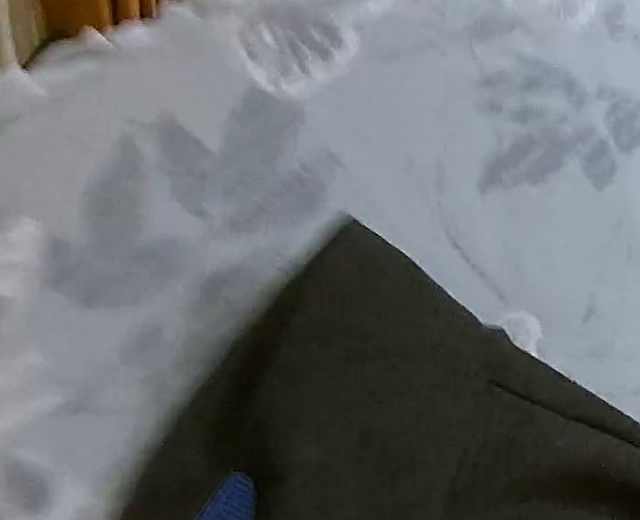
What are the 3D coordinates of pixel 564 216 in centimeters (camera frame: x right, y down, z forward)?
(9.2, -1.8, 19.2)

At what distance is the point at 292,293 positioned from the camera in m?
0.151

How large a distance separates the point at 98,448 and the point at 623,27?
1.147ft

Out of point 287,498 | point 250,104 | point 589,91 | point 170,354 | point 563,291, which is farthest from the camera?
point 589,91

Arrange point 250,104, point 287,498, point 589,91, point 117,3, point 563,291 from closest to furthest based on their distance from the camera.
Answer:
point 287,498, point 563,291, point 250,104, point 589,91, point 117,3

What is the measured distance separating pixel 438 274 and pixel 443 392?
1.88 inches

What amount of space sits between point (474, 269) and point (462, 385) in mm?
50

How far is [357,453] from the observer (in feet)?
0.414

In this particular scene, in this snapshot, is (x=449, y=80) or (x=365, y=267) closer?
(x=365, y=267)

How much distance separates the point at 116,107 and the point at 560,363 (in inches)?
7.31

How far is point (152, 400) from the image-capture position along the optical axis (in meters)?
0.142

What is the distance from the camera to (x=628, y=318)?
0.171 m

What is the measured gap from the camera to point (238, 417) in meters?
0.133

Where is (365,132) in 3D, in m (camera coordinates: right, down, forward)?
(0.015, -0.047, 0.200)

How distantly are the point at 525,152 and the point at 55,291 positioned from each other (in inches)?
7.05

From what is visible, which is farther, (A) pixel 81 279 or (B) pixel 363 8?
(B) pixel 363 8

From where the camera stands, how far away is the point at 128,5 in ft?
2.521

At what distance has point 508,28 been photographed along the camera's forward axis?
0.255 m

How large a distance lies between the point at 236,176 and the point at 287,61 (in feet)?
0.211

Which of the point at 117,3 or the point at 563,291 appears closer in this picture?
the point at 563,291

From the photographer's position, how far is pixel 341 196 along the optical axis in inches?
7.22

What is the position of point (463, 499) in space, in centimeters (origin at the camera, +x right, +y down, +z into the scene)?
(3.4, 6.0, 12.3)

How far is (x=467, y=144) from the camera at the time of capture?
20.4cm
